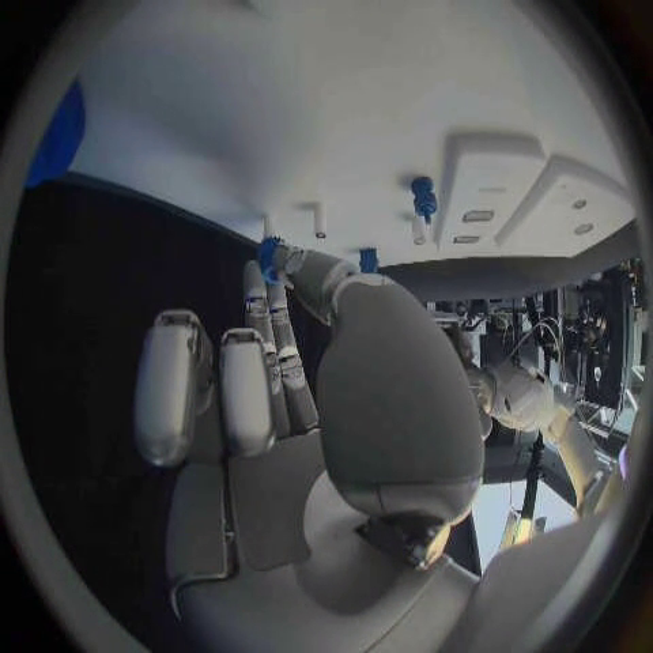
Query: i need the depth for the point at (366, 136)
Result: approx. 6.6 cm
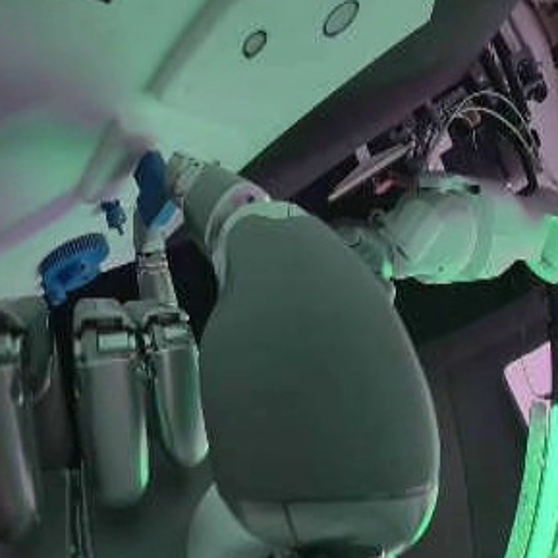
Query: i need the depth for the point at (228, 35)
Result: approx. 8.1 cm
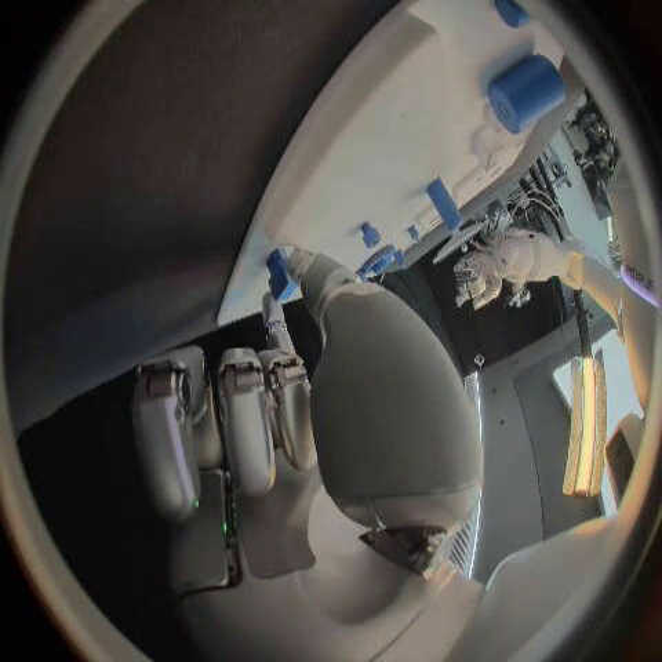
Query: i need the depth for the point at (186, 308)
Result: approx. 11.7 cm
